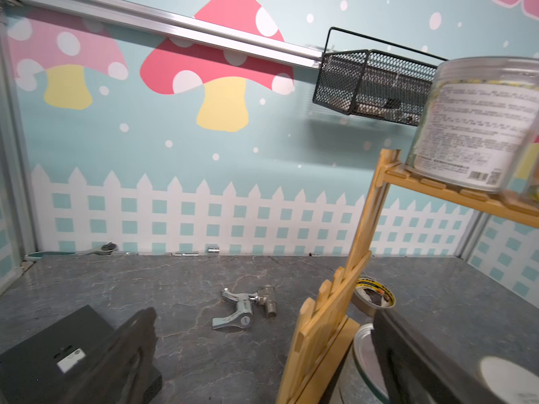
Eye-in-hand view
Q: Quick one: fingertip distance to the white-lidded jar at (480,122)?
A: ~21.7 cm
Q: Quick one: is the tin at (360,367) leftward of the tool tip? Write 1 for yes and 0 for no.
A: 0
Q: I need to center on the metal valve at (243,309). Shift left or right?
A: Left
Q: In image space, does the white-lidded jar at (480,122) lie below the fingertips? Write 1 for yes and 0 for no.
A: 0
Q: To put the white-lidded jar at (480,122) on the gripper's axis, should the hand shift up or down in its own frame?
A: Up
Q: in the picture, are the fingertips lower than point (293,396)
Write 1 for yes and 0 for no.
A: 0
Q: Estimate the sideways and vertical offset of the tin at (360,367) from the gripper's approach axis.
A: 8.0 cm to the right; 10.9 cm down
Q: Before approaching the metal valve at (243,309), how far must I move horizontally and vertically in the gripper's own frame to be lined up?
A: 2.9 cm to the left; 22.6 cm down
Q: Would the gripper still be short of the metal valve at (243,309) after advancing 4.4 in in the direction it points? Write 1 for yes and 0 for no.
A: 1
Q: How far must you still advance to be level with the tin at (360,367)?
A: ~4.1 cm
